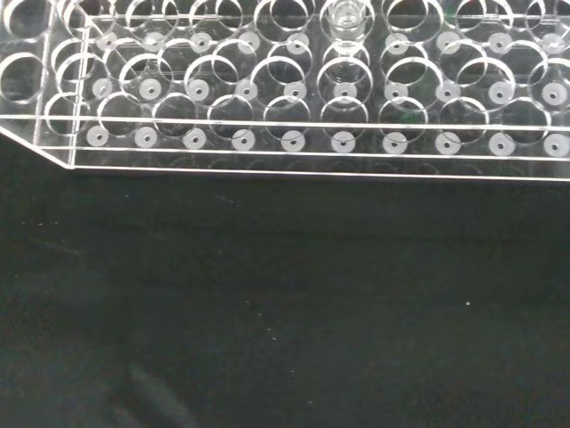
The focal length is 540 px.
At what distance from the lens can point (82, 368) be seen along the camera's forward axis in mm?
252

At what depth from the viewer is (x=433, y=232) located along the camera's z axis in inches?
9.83

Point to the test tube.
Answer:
(346, 20)

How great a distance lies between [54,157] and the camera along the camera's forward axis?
0.254m

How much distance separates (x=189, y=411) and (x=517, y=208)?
0.570 feet

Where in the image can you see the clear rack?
(294, 116)

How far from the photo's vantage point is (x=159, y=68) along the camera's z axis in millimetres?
270

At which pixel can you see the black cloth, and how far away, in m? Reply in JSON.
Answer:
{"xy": [285, 302], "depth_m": 0.250}

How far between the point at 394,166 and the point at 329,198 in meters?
0.033

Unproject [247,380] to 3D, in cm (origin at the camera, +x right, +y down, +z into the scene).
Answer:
(-1.8, 7.4, 24.5)

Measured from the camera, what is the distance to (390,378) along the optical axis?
239 millimetres

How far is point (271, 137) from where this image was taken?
26.0 cm

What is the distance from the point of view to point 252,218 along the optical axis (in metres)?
0.258

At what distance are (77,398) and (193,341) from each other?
0.058m

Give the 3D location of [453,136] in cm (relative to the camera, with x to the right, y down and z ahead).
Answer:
(7.6, -3.6, 25.1)

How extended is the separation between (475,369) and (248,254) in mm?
112

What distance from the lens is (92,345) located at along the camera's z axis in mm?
254
